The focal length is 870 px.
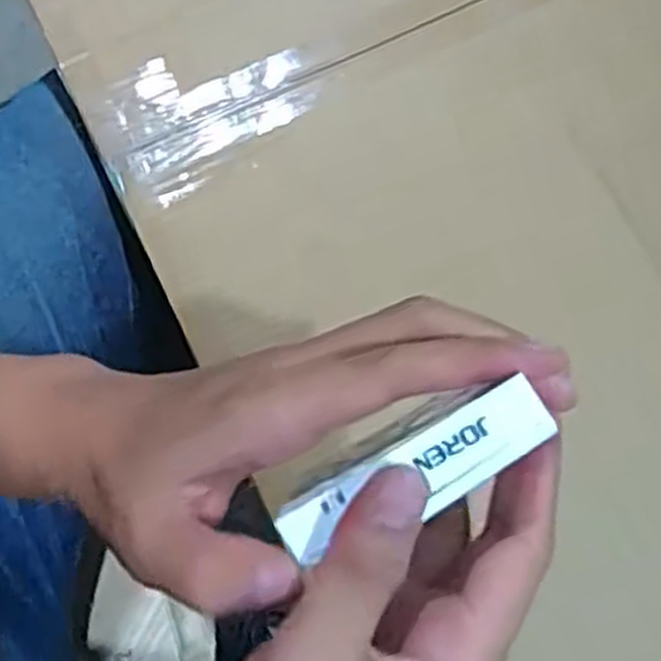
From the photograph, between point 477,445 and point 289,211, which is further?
point 289,211

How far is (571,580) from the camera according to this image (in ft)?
1.888

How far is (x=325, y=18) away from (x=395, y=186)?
119 mm

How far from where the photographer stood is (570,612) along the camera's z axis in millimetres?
566

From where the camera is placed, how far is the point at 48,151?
1.779 feet

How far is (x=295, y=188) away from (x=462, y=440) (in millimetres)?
326

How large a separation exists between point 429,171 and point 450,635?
36.8 centimetres

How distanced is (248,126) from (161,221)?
0.273 feet

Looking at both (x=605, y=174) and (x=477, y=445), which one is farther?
(x=605, y=174)

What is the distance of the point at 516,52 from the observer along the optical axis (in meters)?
0.564

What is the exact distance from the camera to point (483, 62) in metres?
0.564

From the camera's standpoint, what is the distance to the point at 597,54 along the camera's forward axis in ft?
1.855

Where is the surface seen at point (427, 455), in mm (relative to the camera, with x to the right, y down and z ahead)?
(27, 36, 261)

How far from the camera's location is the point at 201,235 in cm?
53.3

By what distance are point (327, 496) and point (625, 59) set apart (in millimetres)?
418

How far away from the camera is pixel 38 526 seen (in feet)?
1.559

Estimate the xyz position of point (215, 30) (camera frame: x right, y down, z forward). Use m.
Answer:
(-0.076, -0.196, 0.550)

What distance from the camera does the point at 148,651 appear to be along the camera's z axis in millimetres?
539

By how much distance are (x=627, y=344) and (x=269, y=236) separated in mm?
250

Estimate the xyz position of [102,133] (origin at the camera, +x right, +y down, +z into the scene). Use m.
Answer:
(-0.141, -0.122, 0.516)
